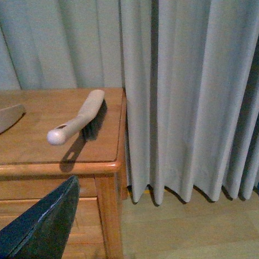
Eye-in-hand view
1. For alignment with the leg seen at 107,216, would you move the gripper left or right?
left
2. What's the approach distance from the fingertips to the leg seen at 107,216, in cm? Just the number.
26.4
